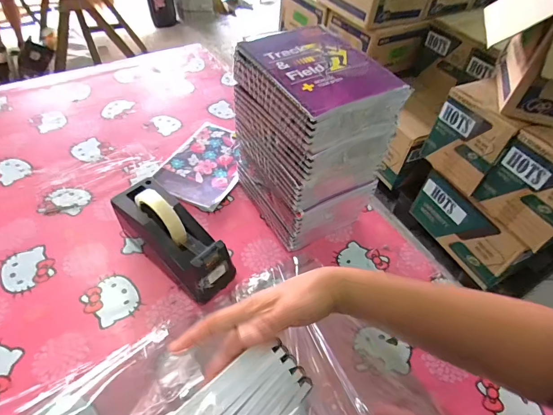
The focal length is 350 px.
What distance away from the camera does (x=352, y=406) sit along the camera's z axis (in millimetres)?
444

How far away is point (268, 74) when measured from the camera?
17.35 inches

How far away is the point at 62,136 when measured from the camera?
2.539 feet

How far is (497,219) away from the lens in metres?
1.204

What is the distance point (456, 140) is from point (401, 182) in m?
0.414

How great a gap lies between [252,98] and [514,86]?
933 millimetres

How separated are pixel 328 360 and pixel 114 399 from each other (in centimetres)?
28.2

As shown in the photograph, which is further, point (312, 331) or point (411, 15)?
point (411, 15)

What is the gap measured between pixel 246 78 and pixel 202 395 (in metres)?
0.390

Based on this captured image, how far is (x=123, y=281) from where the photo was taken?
550 mm

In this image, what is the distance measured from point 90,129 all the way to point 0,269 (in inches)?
14.62

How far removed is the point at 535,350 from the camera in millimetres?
275

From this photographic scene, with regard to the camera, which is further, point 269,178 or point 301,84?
point 269,178

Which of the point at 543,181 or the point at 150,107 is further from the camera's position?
the point at 543,181

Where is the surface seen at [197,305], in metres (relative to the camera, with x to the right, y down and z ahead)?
(-0.119, 0.148, 0.525)

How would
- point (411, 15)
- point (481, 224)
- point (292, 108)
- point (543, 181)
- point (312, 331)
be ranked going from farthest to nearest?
point (411, 15) → point (481, 224) → point (543, 181) → point (312, 331) → point (292, 108)

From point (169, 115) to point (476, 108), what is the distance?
978 millimetres

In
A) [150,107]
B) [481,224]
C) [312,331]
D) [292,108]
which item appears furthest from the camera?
[481,224]

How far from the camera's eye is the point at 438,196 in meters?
1.428

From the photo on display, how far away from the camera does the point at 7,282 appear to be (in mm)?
537

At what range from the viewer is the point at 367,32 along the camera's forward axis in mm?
1553

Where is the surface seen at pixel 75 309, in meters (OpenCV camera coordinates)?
(-0.297, 0.151, 0.516)

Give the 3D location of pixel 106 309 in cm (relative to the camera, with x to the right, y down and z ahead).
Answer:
(-25.3, 15.2, 51.9)
